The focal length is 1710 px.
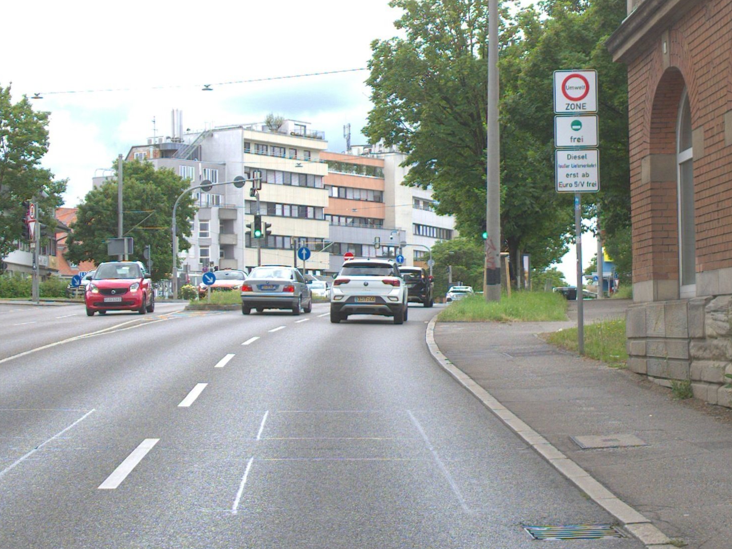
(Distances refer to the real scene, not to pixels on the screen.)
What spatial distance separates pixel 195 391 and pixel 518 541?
32.9ft

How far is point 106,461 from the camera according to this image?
12.5 m

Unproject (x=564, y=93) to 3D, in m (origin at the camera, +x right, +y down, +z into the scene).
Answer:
(3.10, -2.80, 26.74)

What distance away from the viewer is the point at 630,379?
19.6 m

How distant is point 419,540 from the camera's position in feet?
29.9

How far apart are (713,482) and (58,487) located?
4247 millimetres

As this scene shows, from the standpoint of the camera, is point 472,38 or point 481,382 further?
point 472,38

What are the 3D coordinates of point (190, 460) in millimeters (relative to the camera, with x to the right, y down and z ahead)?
(-1305, 1374, 12703)

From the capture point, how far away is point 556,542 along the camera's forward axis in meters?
9.24

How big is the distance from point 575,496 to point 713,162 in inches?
254

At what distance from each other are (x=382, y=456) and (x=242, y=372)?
28.9 feet

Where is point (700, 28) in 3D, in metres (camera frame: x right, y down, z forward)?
(3.31, -2.42, 16.97)

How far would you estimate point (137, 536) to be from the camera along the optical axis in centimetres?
935

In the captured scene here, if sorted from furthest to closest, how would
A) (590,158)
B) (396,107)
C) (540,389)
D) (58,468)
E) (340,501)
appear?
(396,107)
(590,158)
(540,389)
(58,468)
(340,501)

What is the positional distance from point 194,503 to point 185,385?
30.2 feet

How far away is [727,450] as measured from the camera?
12639mm

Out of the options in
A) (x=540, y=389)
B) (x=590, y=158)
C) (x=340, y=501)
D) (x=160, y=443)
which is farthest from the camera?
(x=590, y=158)

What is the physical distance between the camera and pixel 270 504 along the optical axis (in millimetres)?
10517

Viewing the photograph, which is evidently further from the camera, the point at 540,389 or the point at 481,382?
the point at 481,382

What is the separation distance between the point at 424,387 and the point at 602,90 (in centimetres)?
598

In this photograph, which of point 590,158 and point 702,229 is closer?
point 702,229

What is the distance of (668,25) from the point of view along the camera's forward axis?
1787 centimetres

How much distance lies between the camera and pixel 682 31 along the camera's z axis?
58.5ft
